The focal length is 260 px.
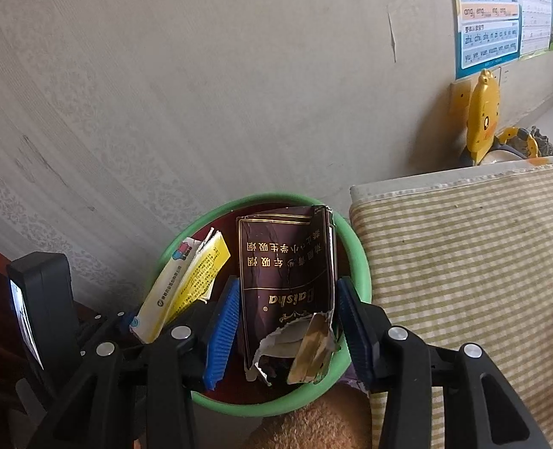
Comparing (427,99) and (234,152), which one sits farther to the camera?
(427,99)

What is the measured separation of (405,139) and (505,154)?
1.224 ft

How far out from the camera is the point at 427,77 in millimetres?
410

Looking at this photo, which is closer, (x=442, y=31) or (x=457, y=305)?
(x=457, y=305)

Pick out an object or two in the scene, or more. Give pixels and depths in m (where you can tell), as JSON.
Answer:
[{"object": "wallpapered wall", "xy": [204, 82], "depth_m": 0.307}, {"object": "yellow duck toy", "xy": [483, 120], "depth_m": 0.423}, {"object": "green-striped cloth", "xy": [481, 256], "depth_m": 0.196}, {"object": "yellow carton", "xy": [187, 282]}, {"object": "torn dark brown cigarette pack", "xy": [285, 282], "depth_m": 0.119}]

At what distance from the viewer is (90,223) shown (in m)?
0.39

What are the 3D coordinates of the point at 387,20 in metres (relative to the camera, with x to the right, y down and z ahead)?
(0.177, -0.335, 0.302)

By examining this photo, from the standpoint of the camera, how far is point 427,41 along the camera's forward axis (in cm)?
34.6

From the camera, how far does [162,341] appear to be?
71 millimetres

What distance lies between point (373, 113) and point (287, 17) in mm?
251

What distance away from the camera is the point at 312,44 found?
1.023 ft

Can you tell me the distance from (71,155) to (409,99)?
0.62 meters

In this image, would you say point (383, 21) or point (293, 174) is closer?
point (383, 21)

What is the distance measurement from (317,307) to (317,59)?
36.3cm

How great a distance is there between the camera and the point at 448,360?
2.46 inches

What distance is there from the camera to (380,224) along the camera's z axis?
0.26 metres

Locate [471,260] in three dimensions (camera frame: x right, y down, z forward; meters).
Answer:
(0.186, 0.036, 0.199)

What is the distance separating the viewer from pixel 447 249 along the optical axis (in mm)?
215
